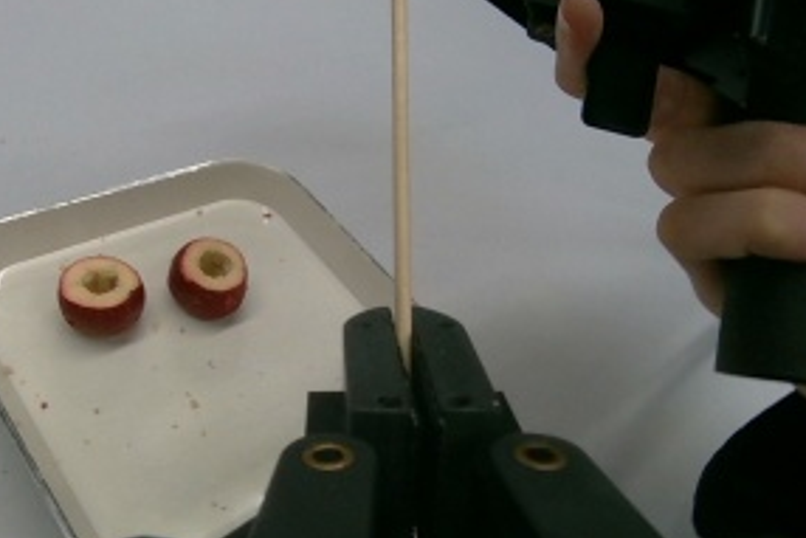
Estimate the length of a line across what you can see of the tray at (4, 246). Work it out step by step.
Actual size ≈ 15.0 cm
Edge pixels: (11, 430), (358, 242)
Size in pixels = √((358 − 11)² + (430 − 242)²) = 395 px
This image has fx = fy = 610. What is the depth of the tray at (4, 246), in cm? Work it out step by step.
Distance = focal length × actual size / size in pixels = 610 × 15.0 / 395 = 23.2 cm
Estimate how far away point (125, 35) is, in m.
0.356
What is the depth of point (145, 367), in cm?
21.9
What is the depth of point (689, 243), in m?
0.143
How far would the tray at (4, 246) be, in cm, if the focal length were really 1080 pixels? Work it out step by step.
Distance = focal length × actual size / size in pixels = 1080 × 15.0 / 395 = 41.0 cm
